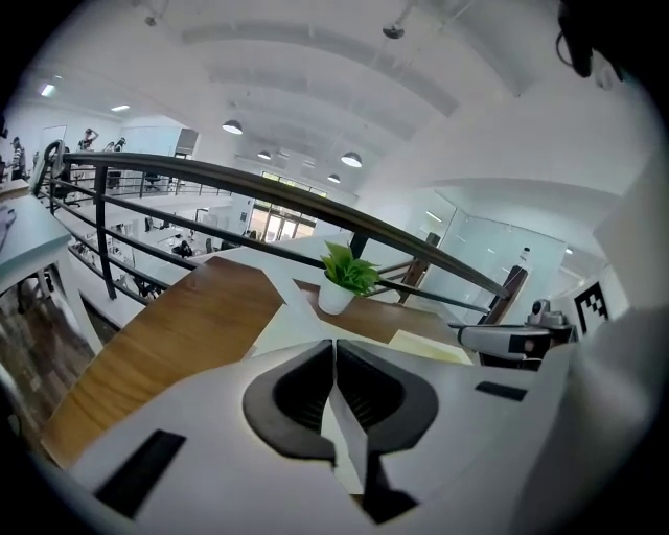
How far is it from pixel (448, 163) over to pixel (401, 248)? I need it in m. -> Approx. 2.677 meters.
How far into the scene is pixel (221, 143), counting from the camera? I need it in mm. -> Approx. 3525 millimeters.
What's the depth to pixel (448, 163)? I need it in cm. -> Approx. 199.3 centimeters.
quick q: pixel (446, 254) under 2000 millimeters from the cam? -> Yep.
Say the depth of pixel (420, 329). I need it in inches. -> Approx. 20.1 inches.
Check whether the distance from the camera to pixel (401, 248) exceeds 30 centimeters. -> Yep.
